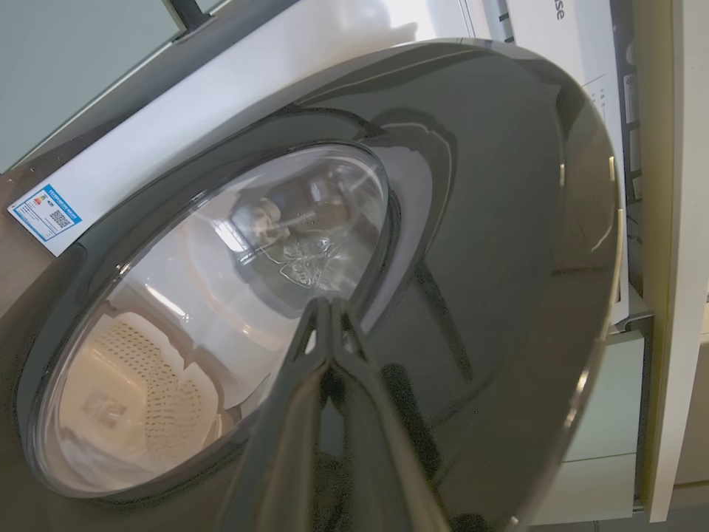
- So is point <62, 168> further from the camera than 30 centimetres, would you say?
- Yes
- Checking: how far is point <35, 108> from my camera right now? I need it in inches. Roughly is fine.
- 15 inches
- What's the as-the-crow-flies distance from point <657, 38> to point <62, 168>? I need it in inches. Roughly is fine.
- 25 inches
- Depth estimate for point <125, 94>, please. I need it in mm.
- 375 millimetres
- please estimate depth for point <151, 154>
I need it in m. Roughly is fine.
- 0.42 metres
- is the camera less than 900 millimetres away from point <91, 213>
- Yes
